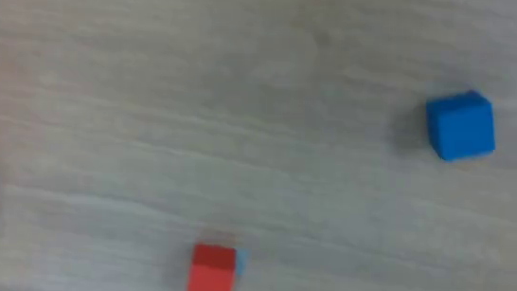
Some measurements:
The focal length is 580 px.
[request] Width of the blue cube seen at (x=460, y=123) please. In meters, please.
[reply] about 0.033 meters
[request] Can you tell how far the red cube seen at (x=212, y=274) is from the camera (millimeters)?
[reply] about 328 millimeters
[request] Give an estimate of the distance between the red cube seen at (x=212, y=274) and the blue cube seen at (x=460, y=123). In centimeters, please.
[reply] about 15.0 centimeters
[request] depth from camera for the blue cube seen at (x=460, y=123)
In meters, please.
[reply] about 0.281 meters
